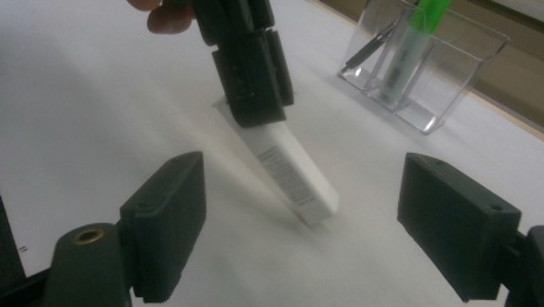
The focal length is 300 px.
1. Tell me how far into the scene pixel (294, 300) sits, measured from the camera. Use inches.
6.0 in, roughly.
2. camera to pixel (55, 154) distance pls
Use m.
Looks like 0.181 m.
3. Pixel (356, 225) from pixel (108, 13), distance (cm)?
I get 33.7 cm.
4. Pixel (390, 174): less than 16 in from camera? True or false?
true
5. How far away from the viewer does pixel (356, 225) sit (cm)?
The depth is 19.8 cm.
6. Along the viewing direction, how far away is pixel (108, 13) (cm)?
Pixel (108, 13) sits about 32.8 cm away.
